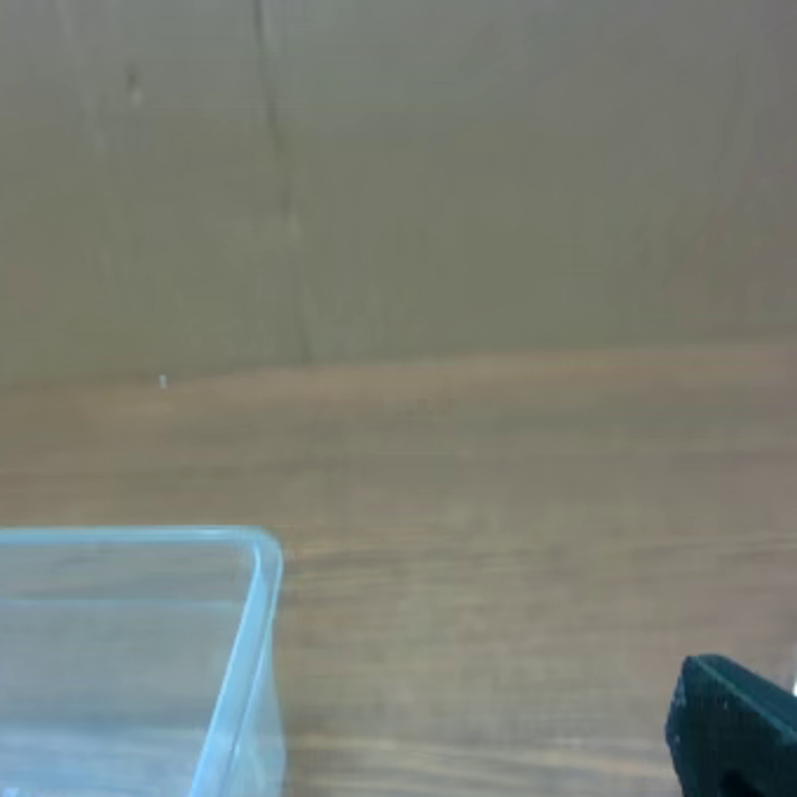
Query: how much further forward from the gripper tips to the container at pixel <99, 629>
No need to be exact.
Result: around 174 mm
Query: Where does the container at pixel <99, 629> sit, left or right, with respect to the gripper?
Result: left
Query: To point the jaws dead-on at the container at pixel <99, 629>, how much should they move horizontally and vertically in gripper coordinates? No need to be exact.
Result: left: 82 mm, down: 136 mm
